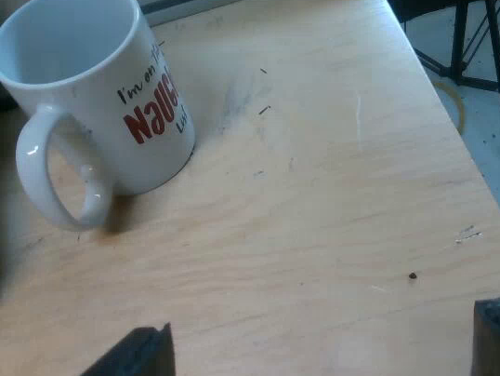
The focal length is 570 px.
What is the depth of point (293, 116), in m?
0.374
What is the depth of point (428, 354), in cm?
27.6
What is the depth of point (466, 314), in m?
0.284
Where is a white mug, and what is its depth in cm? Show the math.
Location: (106, 76)
Endpoints: (21, 132), (167, 65)
Apparent size = √((167 − 21)² + (132 − 65)²) = 161 px
Physical size ≈ 8.8 cm
Distance = focal length × physical size ÷ apparent size = 570 × 8.8 ÷ 161 = 31.2 cm
